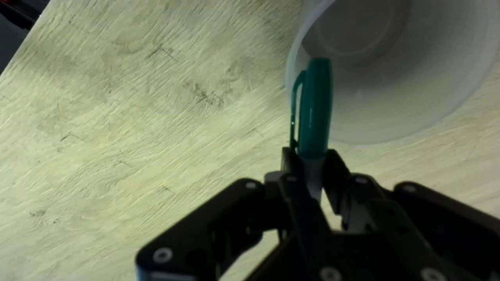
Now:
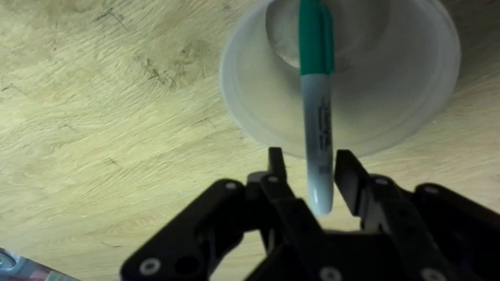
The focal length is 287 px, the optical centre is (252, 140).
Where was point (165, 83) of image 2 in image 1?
[213, 103]
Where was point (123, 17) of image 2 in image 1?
[172, 50]
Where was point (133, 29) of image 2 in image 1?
[182, 59]
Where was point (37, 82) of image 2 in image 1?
[94, 126]
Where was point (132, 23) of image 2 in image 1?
[180, 53]
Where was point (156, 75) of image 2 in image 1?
[204, 97]
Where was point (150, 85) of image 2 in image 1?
[199, 108]
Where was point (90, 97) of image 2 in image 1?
[143, 130]
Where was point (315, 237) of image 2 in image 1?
on the gripper
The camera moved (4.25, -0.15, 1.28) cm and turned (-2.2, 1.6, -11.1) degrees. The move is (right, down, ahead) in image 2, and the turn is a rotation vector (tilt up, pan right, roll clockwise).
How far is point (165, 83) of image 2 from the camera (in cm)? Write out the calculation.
In image 1: (213, 103)
Lens distortion: small
Corrected for the turn = (213, 103) rotated by (2.2, -1.6, 11.1) degrees = (214, 84)
Parallax in x = 214 − 165 = 49 px
Pixels from centre = 214 − 252 = -38 px
Depth = (focal length × move right − pixels from centre × move ahead) ÷ parallax = (287 × 4.25 − (-38) × 1.28) ÷ 49 = (1219.75 − (-48.64)) ÷ 49 = 1268.39 ÷ 49 = 25.9 cm
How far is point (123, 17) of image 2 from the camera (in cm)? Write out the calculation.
In image 1: (172, 50)
Lens distortion: small
Corrected for the turn = (172, 50) rotated by (2.2, -1.6, 11.1) degrees = (183, 22)
Parallax in x = 183 − 123 = 60 px
Pixels from centre = 183 − 252 = -69 px
Depth = (focal length × move right − pixels from centre × move ahead) ÷ parallax = (287 × 4.25 − (-69) × 1.28) ÷ 60 = (1219.75 − (-88.32)) ÷ 60 = 1308.07 ÷ 60 = 21.8 cm
